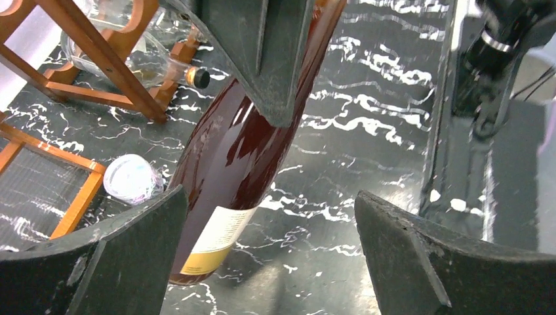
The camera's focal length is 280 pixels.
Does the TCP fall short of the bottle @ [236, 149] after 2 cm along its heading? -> yes
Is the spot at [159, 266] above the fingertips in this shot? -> no
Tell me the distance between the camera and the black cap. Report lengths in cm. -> around 41.1 cm
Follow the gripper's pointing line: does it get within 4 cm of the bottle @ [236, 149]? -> yes
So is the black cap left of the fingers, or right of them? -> left
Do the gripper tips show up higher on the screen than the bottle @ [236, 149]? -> no
